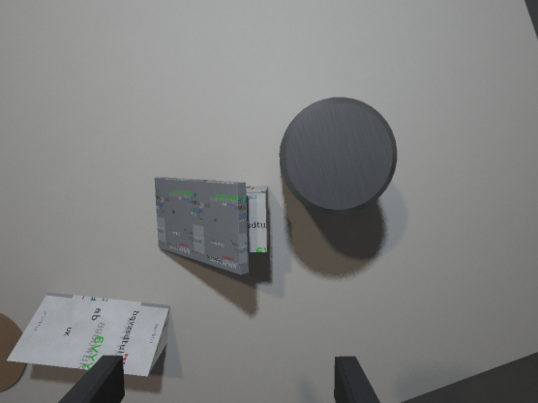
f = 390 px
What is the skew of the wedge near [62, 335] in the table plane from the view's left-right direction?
6 deg
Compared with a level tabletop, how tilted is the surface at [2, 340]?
0 deg
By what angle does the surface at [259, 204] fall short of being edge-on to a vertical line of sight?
90 deg
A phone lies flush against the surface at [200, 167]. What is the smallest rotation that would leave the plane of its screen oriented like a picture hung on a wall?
90 deg
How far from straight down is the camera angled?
7 deg
